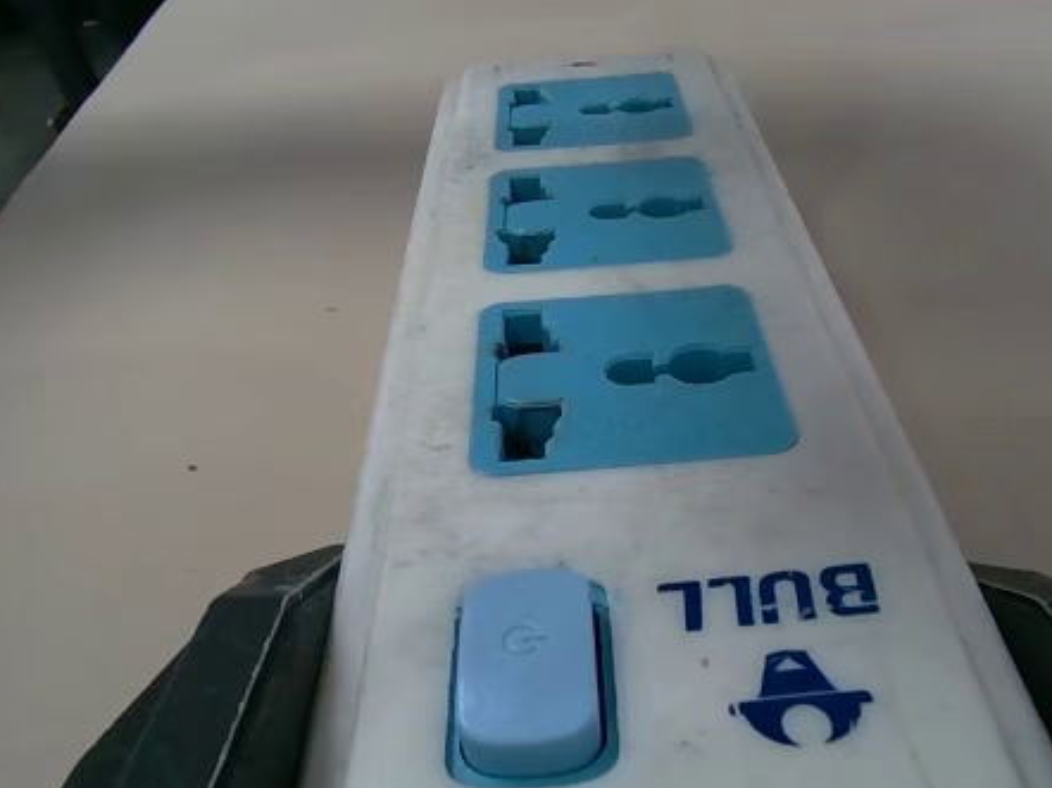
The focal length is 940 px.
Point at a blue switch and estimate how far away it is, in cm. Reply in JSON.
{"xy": [529, 672], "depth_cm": 6.8}
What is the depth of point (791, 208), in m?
0.130
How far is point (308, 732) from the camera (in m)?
0.070
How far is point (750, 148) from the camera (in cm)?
14.6
